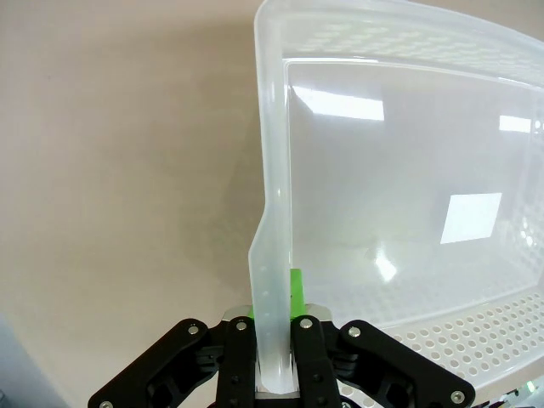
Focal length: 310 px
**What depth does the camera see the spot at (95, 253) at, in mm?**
200 mm

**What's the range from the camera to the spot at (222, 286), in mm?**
210 mm

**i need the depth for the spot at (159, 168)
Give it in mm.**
176 mm

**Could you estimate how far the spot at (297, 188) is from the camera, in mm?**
199 mm

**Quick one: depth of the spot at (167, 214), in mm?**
188 mm

